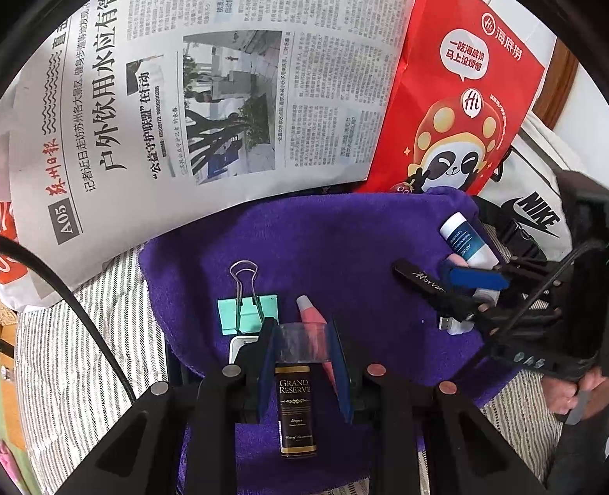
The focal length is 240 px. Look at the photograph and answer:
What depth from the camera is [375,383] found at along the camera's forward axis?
0.07 metres

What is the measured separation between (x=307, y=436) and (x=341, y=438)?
27mm

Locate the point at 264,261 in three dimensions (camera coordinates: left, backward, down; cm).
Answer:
(3.3, -19.5, 1.2)

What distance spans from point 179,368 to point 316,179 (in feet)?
0.56

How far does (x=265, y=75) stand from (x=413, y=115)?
0.432ft

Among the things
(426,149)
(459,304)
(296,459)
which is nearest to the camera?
(296,459)

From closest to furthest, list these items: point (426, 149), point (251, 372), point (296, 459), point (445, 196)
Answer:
point (251, 372) → point (296, 459) → point (426, 149) → point (445, 196)

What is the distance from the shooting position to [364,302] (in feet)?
0.61

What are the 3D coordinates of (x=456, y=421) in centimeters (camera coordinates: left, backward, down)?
(-4.4, -4.4, 4.8)

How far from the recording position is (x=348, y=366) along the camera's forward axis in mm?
75

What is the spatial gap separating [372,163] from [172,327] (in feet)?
0.70

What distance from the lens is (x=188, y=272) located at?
6.19 inches

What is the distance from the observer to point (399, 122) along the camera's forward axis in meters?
0.18

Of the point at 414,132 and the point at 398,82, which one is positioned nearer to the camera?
the point at 398,82

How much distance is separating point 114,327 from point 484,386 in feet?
1.10

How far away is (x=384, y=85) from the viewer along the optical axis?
150mm

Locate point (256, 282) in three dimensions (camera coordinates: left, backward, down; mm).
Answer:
(38, -184, 27)

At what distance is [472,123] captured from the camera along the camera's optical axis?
0.18 meters

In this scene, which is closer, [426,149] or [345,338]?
[345,338]

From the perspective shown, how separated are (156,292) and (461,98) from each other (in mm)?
308

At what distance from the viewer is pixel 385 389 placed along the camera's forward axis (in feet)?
0.20

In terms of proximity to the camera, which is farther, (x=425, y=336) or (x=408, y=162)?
(x=408, y=162)

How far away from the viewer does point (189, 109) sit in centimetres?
11.7
